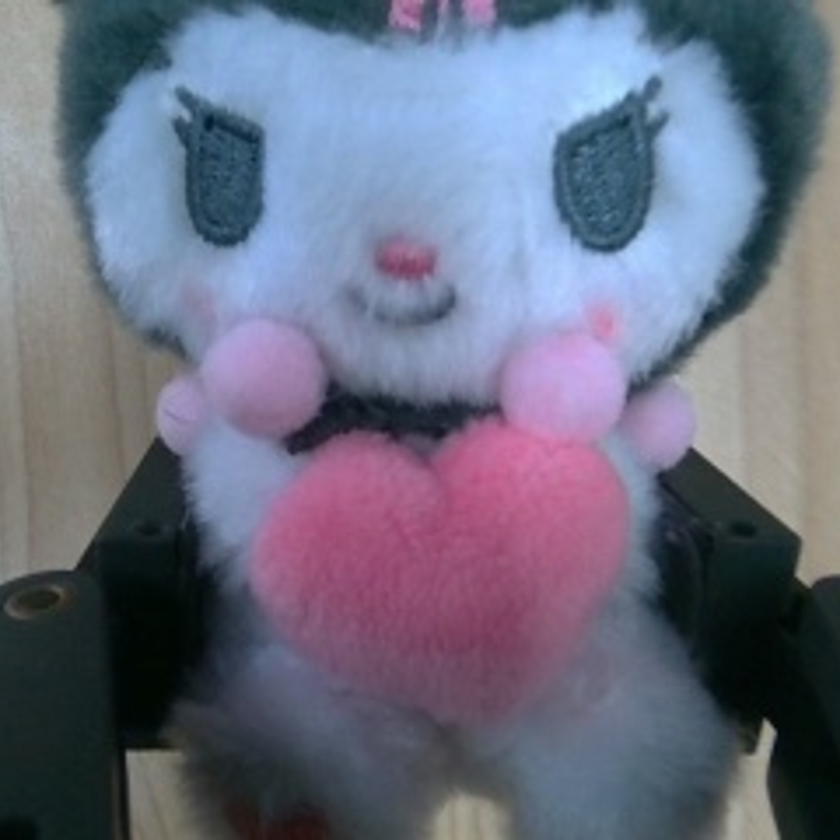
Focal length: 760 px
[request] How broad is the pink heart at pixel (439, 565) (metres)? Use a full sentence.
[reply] The pink heart at pixel (439, 565) has a width of 0.029 m.
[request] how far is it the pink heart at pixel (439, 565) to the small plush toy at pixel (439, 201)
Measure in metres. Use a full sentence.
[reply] The distance separating the pink heart at pixel (439, 565) and the small plush toy at pixel (439, 201) is roughly 0.031 m.
